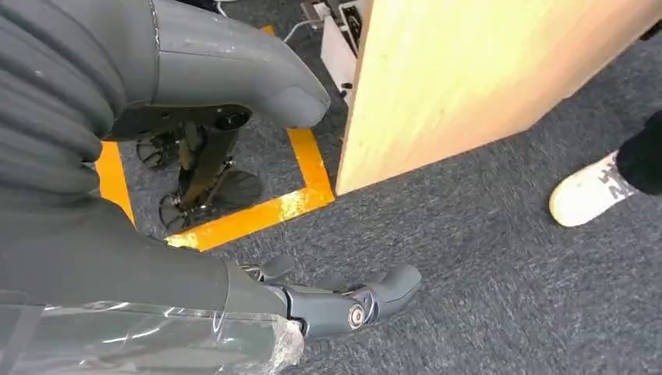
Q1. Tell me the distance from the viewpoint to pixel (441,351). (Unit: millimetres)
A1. 738 mm

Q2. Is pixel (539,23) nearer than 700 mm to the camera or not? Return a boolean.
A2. True

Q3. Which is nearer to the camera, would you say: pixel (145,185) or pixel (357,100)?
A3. Pixel (357,100)

